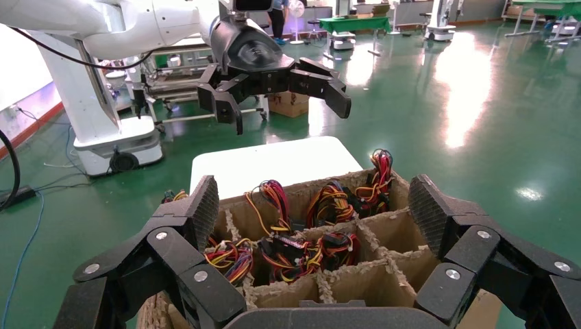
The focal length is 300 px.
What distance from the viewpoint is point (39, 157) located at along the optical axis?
2759 millimetres

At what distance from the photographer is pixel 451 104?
10.752 ft

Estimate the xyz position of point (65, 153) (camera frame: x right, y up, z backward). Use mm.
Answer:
(-2141, 137, -2782)

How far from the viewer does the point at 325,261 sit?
15.84 inches

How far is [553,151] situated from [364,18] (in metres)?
3.217

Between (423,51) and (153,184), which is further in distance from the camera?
(423,51)

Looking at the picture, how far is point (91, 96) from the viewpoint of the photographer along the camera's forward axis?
2.078 metres

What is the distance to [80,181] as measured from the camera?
2380 mm

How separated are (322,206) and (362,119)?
8.877 ft

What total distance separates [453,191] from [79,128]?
271.0cm

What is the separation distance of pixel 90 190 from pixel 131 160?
36.3 cm

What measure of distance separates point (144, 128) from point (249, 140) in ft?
2.906

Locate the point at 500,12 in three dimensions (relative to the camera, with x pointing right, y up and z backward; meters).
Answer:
(4.565, 3.415, -6.513)

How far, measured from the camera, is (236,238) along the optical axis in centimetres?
41.9

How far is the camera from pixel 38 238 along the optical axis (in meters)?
1.858

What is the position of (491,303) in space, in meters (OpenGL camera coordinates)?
(0.217, -0.149, -0.324)

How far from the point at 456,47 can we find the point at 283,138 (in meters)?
4.263

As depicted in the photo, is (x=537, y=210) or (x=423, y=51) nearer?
(x=537, y=210)

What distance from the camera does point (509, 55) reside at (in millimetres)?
4783

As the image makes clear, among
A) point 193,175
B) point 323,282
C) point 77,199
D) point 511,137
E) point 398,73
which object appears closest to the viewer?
point 323,282

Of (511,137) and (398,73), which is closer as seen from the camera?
(511,137)

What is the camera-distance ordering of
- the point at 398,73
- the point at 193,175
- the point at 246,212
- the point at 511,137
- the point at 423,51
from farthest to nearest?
the point at 423,51 > the point at 398,73 > the point at 511,137 > the point at 193,175 > the point at 246,212

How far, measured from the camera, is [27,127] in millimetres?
3287
